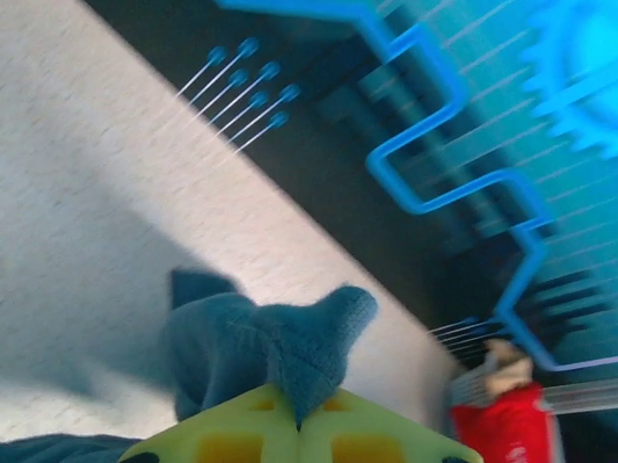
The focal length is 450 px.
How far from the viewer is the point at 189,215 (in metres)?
0.538

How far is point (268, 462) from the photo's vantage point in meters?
0.062

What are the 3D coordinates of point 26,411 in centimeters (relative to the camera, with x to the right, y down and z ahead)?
(-22.2, 14.1, 34.1)

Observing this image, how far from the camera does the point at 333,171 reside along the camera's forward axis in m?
0.644

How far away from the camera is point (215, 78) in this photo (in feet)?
1.887

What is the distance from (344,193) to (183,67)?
0.278 m

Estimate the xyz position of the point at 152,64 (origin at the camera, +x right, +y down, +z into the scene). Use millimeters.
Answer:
(-202, -215, 576)

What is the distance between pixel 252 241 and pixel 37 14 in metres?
0.354

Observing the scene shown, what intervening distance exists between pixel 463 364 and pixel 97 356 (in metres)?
0.741

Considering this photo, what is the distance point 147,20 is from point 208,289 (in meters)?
0.331

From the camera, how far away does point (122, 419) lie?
1.287 ft

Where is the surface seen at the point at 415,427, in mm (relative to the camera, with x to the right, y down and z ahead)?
(17, 31, 71)

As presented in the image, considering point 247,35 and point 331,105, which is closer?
point 247,35

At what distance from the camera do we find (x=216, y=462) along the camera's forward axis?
0.071 meters

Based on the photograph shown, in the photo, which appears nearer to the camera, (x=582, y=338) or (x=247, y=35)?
(x=247, y=35)

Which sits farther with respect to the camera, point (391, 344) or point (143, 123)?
point (391, 344)

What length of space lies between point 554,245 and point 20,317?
0.669 m

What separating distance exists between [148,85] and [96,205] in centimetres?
19.7

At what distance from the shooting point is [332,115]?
1.912 ft

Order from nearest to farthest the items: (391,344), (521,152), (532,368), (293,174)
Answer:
(521,152) < (293,174) < (391,344) < (532,368)

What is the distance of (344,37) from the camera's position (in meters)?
0.512

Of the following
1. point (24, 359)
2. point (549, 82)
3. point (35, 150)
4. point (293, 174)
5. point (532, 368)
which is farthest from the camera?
point (532, 368)

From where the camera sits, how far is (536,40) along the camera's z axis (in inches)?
18.83
